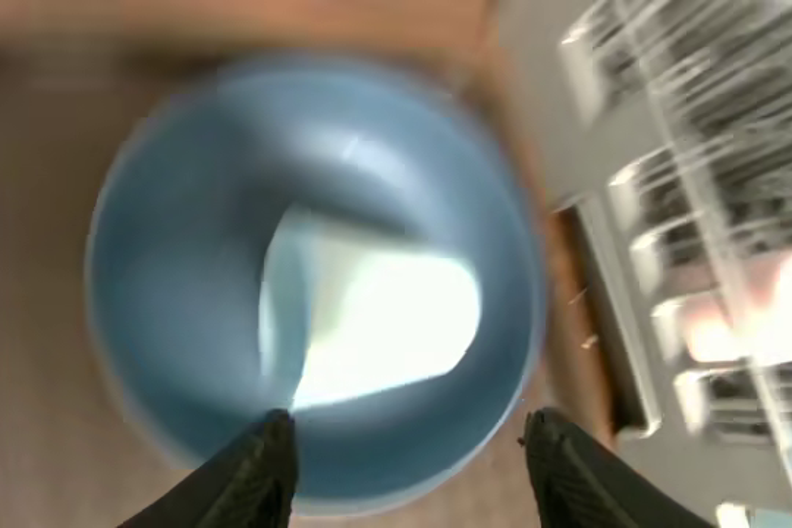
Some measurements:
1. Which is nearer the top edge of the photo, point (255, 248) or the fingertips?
Point (255, 248) is nearer the top of the photo than the fingertips.
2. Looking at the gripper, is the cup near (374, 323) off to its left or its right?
Looks like left.
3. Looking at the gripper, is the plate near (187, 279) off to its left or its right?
Looks like left.
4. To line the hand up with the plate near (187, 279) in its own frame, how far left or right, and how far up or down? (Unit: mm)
Go 104 mm left and 32 mm down.
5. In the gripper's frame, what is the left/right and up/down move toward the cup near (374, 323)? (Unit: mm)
It's 17 mm left and 67 mm down in the gripper's frame.
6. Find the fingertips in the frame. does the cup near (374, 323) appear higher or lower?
In the frame, the cup near (374, 323) appears higher than the fingertips.
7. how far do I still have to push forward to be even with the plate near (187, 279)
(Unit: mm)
The plate near (187, 279) is 127 mm ahead.
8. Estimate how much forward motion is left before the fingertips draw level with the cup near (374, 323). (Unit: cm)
Estimated 14.3 cm.
